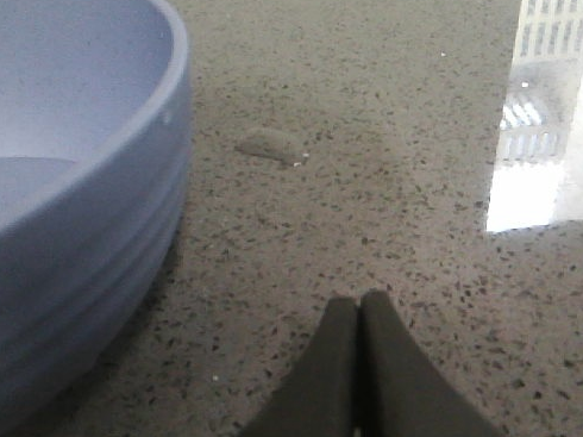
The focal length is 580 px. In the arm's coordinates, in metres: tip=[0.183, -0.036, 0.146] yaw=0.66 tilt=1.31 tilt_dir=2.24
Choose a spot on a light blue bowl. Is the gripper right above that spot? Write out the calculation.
Light blue bowl: pixel (61, 180)
Going straight down, the gripper lands at: (372, 424)
Error right in the picture ≈ -0.052 m
Error up in the picture ≈ 0.008 m
Picture right, in the arm's axes = (cos(yaw), sin(yaw)) = (cos(0.66), sin(0.66)) = (0.790, 0.613)
Picture up, in the arm's axes = (-sin(yaw), cos(yaw)) = (-0.613, 0.790)
Move = error right × picture right + error up × picture up = -0.052 × (0.790, 0.613) + 0.008 × (-0.613, 0.790) = (-0.046, -0.026) m
Target = tip + move = (0.183, -0.036) + (-0.046, -0.026) = (0.137, -0.062) m
Distance to move = √((-0.046)² + (-0.026)²) = 0.053 m
Lined up (within 0.02 m)? 0.053 ≥ 0.02, so no
